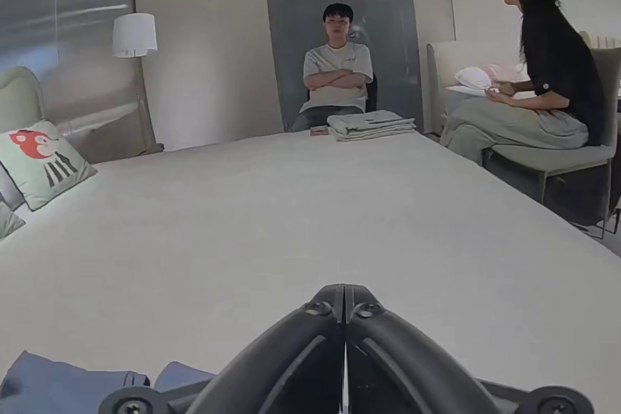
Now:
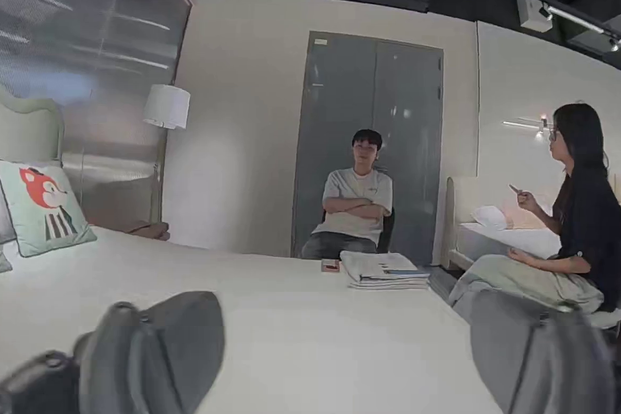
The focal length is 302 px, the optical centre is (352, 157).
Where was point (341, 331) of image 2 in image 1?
[333, 172]
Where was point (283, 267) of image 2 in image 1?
[277, 140]
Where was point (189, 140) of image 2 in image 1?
[164, 64]
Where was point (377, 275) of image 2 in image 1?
[363, 126]
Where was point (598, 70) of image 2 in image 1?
out of view
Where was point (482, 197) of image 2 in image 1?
[464, 60]
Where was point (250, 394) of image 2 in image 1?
[252, 233]
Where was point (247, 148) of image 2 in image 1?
[222, 54]
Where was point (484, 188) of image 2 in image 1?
[466, 53]
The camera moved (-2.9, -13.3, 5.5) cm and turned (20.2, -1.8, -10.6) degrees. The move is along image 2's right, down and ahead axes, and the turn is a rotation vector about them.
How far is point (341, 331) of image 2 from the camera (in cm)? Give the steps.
In image 1: (333, 172)
Lens distortion: too large to triangulate
Depth: about 67.3 cm
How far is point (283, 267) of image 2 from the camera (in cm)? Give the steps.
In image 1: (277, 140)
Lens distortion: too large to triangulate
Depth: about 114.1 cm
